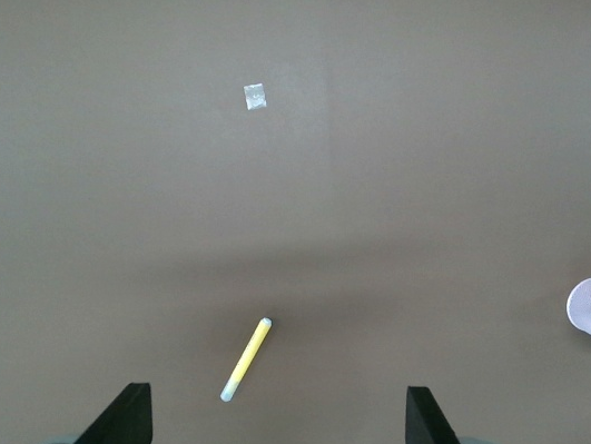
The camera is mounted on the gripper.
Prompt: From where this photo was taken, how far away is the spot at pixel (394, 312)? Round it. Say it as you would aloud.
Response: Fifty-nine centimetres

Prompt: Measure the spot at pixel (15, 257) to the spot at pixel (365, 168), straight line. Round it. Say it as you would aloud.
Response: Forty-eight centimetres

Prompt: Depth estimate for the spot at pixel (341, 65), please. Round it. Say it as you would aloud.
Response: Fifty-five centimetres

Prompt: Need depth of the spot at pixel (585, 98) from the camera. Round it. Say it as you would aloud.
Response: Fifty-six centimetres

